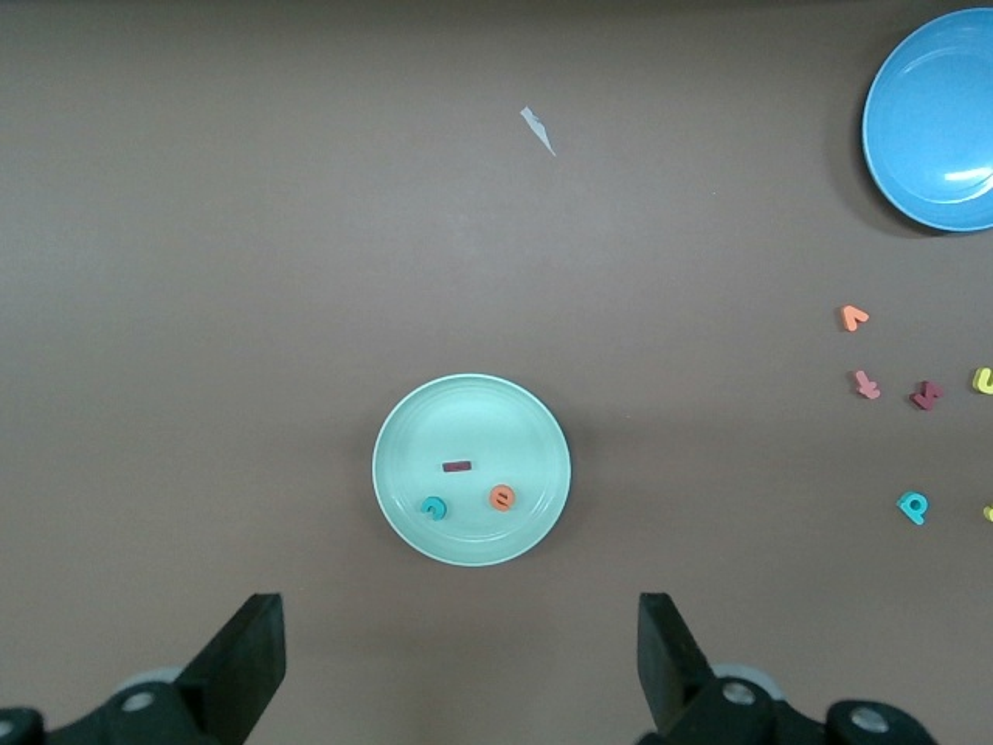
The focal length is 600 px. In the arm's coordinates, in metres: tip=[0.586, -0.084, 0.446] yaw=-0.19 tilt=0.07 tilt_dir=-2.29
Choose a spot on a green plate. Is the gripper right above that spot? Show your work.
Green plate: at (481, 419)
Going straight down, the gripper lands at: (507, 375)
Gap right in the picture ≈ -0.026 m
Gap up in the picture ≈ -0.044 m
Picture right, in the arm's axes = (cos(yaw), sin(yaw)) = (cos(-0.19), sin(-0.19)) = (0.982, -0.189)
Picture up, in the arm's axes = (-sin(yaw), cos(yaw)) = (0.189, 0.982)
Move = gap right × picture right + gap up × picture up = -0.026 × (0.982, -0.189) + (-0.044) × (0.189, 0.982) = (-0.034, -0.038) m
New position = tip + move = (0.586, -0.084) + (-0.034, -0.038) = (0.552, -0.122) m
Distance to move = √((-0.034)² + (-0.038)²) = 0.051 m
Lined up (within 0.02 m)? 0.051 ≥ 0.02, so no
